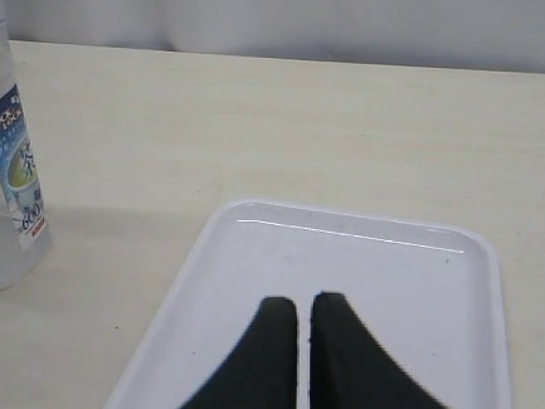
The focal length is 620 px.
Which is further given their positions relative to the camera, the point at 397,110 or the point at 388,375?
the point at 397,110

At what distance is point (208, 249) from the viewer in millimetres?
432

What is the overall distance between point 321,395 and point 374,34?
674mm

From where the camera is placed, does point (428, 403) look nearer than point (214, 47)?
Yes

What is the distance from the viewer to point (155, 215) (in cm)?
47.5

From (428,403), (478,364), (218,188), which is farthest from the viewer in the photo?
(218,188)

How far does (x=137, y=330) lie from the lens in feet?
1.247

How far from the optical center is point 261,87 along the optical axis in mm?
664

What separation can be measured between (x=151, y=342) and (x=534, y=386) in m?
0.217

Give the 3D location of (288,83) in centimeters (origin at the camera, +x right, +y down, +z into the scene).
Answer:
(1.8, -13.2, 67.4)

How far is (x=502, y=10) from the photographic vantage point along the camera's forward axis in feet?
2.248

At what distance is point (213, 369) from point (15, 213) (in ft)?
0.507

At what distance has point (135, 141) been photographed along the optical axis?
1.857 ft

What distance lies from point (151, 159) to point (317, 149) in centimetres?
14.8

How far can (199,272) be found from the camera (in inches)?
16.36

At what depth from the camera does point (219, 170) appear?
52.8cm

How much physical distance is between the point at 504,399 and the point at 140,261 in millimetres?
246

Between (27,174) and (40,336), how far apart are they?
9.8cm

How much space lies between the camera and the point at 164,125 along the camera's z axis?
593 millimetres

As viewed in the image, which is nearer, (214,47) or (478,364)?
(478,364)

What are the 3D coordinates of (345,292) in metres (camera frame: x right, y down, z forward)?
(0.048, 0.058, 0.406)

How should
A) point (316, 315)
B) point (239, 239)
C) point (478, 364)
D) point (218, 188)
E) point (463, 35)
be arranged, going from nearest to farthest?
point (316, 315)
point (478, 364)
point (239, 239)
point (218, 188)
point (463, 35)

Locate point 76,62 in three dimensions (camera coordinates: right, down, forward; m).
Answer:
(-0.223, -0.162, 0.710)
